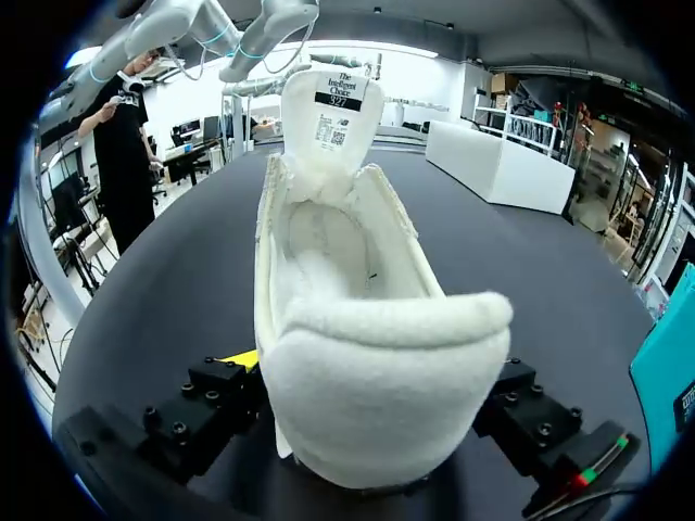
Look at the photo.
| depth to point 495,220 | 0.348 metres |
| point 238,101–point 184,189 distance | 2.494 metres |
| point 240,317 ↔ point 351,122 distance | 0.170 metres |
| sensor-to-point 351,122 distance | 0.128 metres |
| point 184,189 camera distance | 2.784 metres |
| depth to point 238,101 | 1.282 metres |
| camera distance difference point 222,216 vs point 240,317 | 0.136 metres |
| line length point 272,106 to point 222,216 | 4.186 metres |
